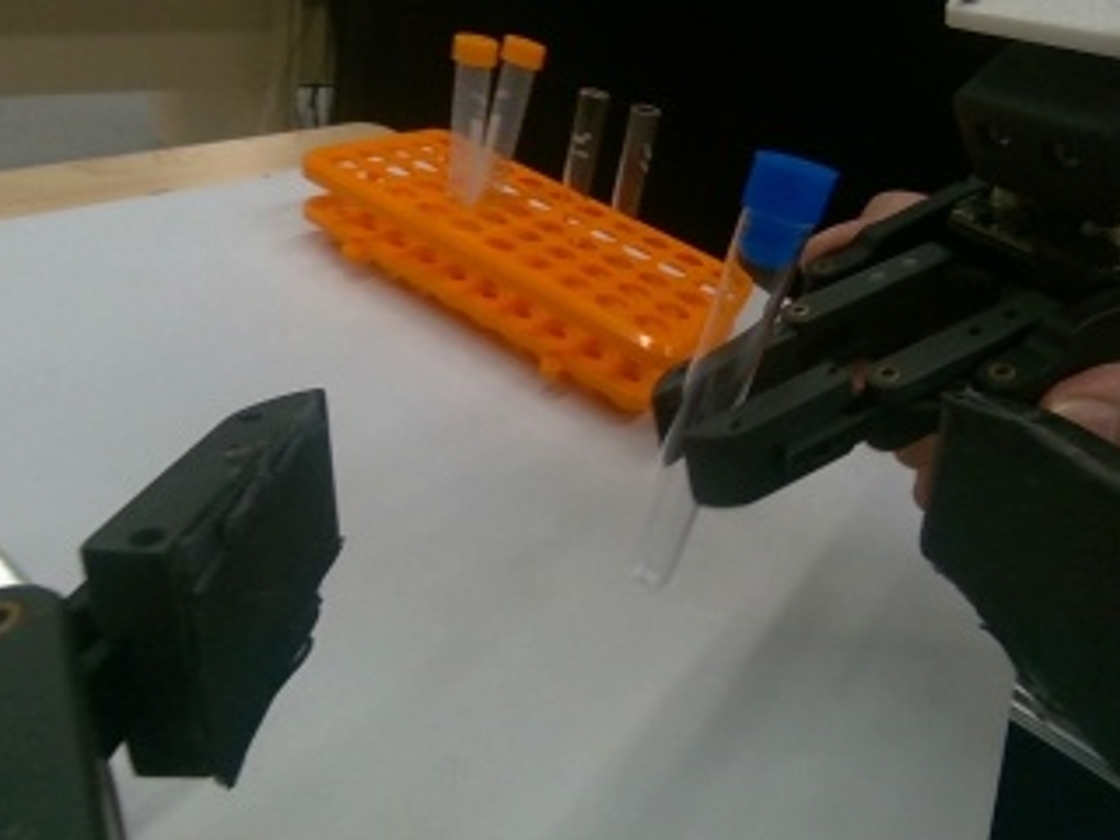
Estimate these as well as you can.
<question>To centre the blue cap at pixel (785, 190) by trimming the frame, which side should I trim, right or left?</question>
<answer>Left</answer>
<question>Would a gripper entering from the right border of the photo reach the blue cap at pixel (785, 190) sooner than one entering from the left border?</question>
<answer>Yes</answer>
